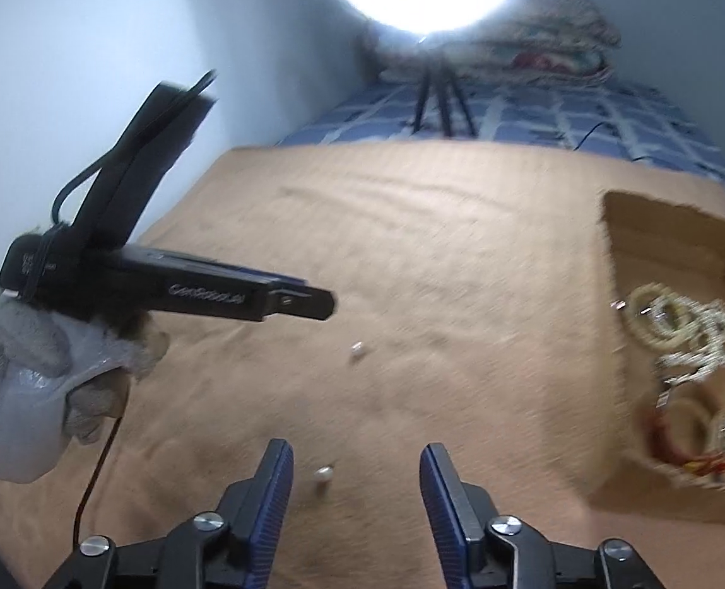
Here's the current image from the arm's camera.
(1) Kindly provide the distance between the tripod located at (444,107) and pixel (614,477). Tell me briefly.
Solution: Estimated: 0.569 meters.
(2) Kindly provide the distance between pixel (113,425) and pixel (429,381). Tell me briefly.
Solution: Estimated: 0.270 meters.
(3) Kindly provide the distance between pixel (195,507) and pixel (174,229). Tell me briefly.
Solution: Estimated: 0.436 meters.
